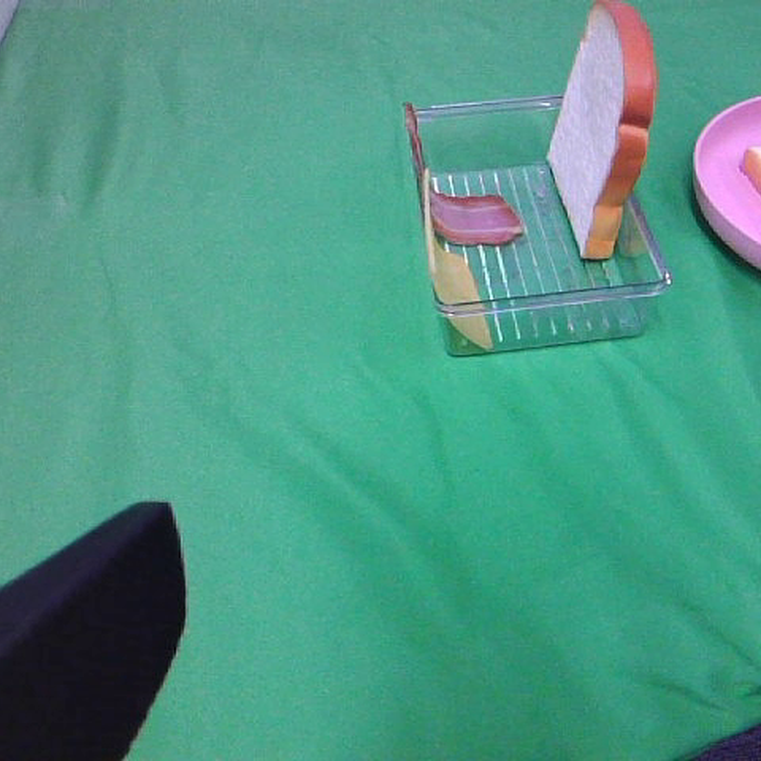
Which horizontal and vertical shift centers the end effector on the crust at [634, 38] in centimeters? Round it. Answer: 9 cm right, 8 cm up
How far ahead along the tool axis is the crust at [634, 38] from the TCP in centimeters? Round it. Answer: around 36 cm
